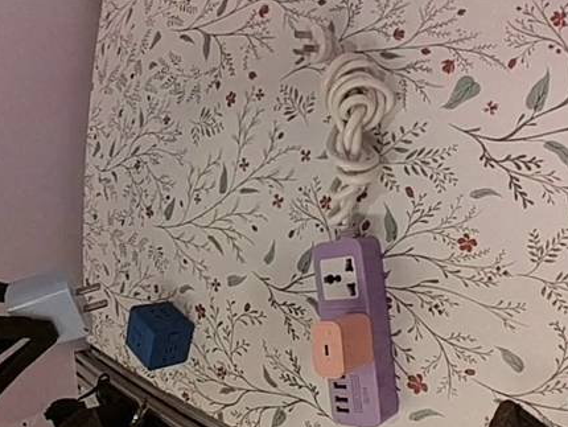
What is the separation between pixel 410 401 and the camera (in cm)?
34.6

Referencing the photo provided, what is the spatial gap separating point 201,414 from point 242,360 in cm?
12.4

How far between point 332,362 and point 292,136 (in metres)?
0.219

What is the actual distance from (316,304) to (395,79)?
212 millimetres

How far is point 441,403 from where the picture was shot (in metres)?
0.327

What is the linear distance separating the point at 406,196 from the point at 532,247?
110 mm

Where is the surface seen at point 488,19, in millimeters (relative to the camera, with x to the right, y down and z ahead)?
(157, -149, 301)

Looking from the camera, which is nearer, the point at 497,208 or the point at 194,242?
the point at 497,208

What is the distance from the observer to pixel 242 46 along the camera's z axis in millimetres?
481

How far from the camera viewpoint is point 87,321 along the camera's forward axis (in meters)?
0.255

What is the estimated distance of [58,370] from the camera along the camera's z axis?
0.776m

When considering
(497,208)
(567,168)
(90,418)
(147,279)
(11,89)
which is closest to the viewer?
(90,418)

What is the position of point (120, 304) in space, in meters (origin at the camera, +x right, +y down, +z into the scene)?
(-0.252, 0.141, 0.660)

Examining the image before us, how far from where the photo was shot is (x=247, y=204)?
18.59 inches

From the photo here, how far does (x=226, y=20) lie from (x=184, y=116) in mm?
131

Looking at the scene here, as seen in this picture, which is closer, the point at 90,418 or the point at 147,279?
the point at 90,418

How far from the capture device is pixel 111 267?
68.0 centimetres

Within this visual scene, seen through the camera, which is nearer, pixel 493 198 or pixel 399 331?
pixel 493 198

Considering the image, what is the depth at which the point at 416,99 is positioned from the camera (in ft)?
1.135

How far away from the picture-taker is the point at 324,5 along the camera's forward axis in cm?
40.6

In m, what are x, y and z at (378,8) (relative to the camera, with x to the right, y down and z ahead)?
(0.083, -0.181, 0.367)

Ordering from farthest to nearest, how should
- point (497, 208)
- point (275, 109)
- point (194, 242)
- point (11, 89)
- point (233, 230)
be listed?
1. point (11, 89)
2. point (194, 242)
3. point (233, 230)
4. point (275, 109)
5. point (497, 208)

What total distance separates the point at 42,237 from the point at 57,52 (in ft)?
1.133
